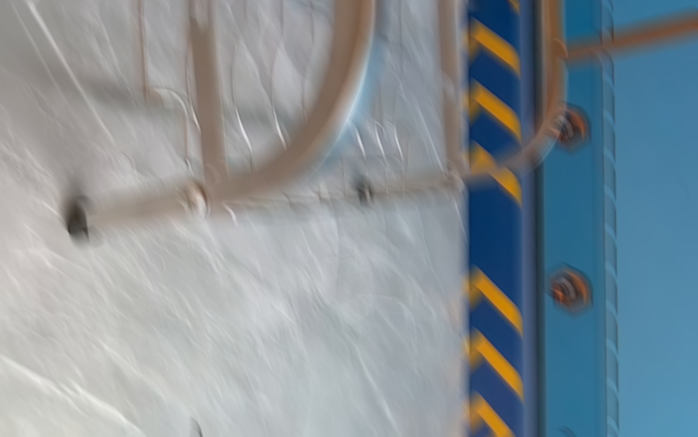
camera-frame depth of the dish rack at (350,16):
17 centimeters.
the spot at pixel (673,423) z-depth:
75 centimeters.
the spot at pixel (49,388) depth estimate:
21 centimeters.
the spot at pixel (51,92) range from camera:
23 centimeters.
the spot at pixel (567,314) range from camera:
81 centimeters.
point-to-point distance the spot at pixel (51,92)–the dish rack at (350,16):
15 centimeters.
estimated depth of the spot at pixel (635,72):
82 centimeters.
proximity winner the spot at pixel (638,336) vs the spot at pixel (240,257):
The spot at pixel (240,257).
